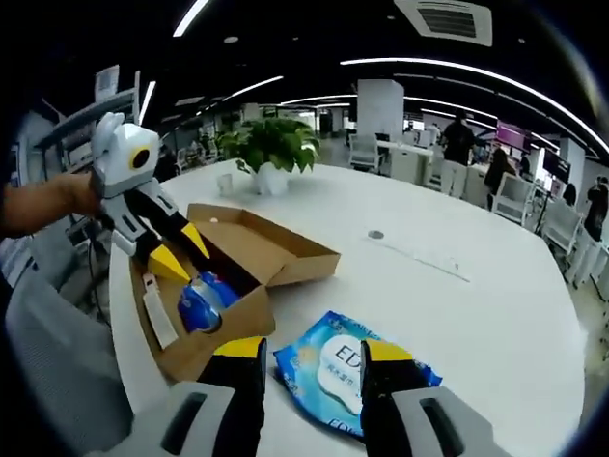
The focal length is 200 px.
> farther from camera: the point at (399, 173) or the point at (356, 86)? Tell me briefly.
The point at (356, 86) is further away.
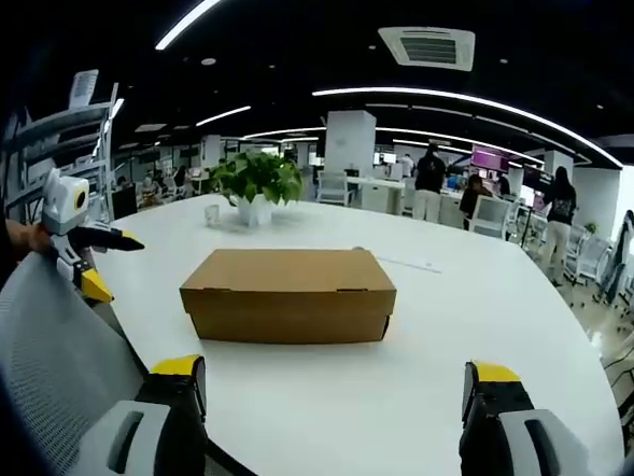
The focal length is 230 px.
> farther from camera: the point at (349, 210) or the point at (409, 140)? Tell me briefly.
The point at (409, 140) is further away.
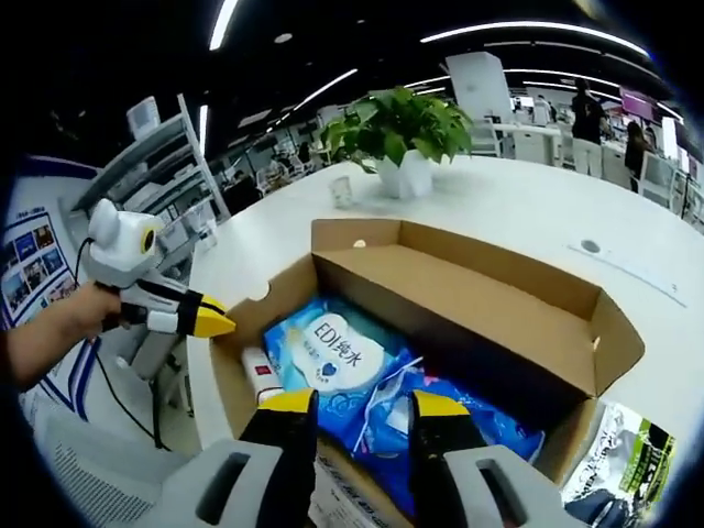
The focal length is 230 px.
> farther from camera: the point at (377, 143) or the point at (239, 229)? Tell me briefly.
The point at (239, 229) is further away.
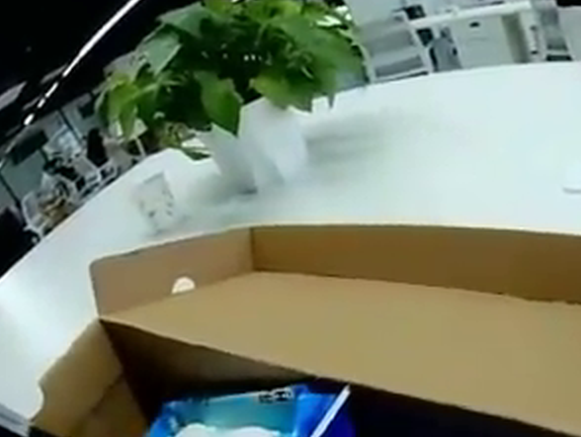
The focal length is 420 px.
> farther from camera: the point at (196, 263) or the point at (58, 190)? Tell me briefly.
The point at (58, 190) is further away.
